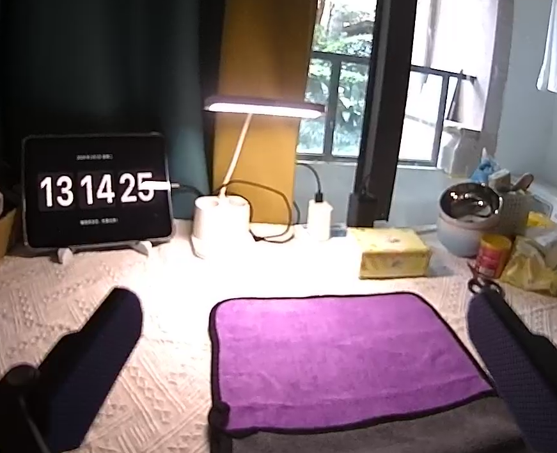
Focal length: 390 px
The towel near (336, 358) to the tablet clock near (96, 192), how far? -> Around 43.8 cm, point to point.
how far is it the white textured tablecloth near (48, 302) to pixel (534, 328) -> About 66.2 cm.
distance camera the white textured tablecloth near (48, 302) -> 44.3 cm from the camera.
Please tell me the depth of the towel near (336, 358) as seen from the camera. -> That's 42.0 cm.
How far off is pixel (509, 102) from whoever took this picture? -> It's about 216.5 cm away.
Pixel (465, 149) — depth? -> About 229.9 cm.
